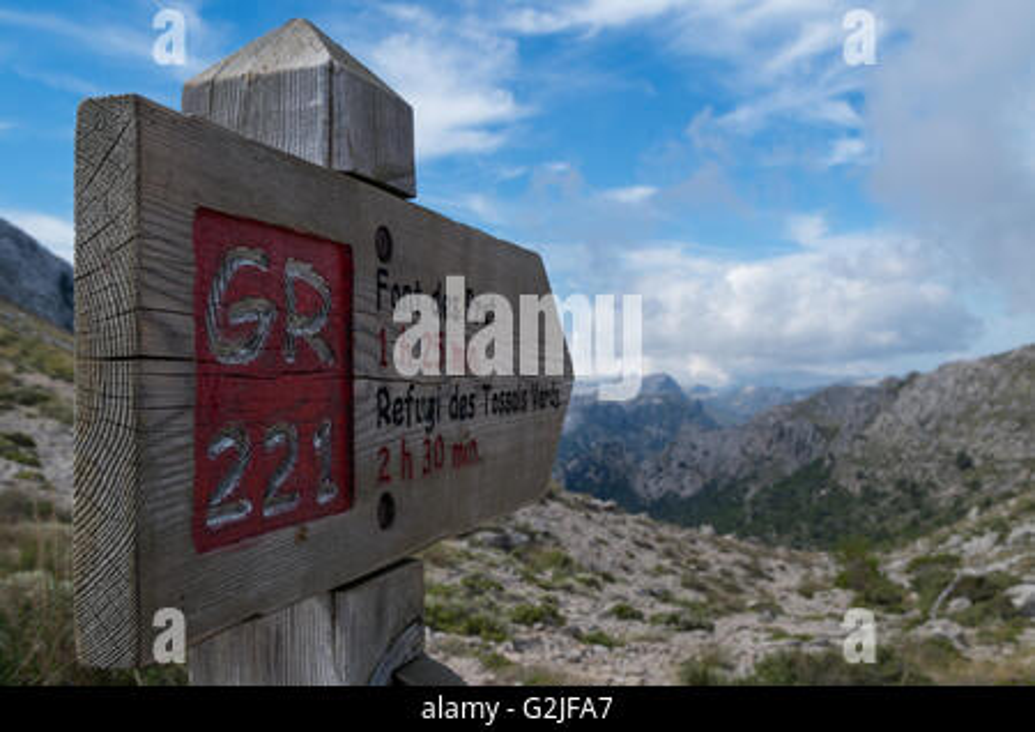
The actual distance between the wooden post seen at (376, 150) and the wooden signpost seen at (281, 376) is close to 15.9 centimetres.
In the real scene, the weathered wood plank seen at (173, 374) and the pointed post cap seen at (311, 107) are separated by 18.9 centimetres, point to point.
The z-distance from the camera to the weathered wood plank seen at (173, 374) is 33.8 centimetres.
